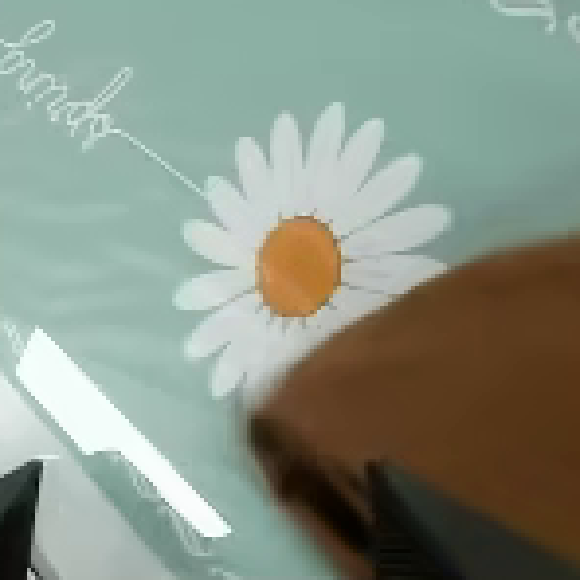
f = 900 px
**Estimate depth: the surface at x=342, y=135. Measure in cm. Leave out the unit.**
33.6

**Which one's further back, the surface at x=323, y=68 or the surface at x=566, y=342?**
surface at x=323, y=68

**Estimate depth: the surface at x=405, y=389. Measure in cm. Leave out the unit.**
31.1

**Tell me the distance from the viewpoint to the surface at x=397, y=135. Measure in cm. Leave out the unit.**
32.3

**the depth at the surface at x=166, y=503? Measure in cm. Leave out the unit.**
37.1

**Find the distance between the surface at x=444, y=80 and the camera. Measure in cm. Leave out the unit.**
31.4

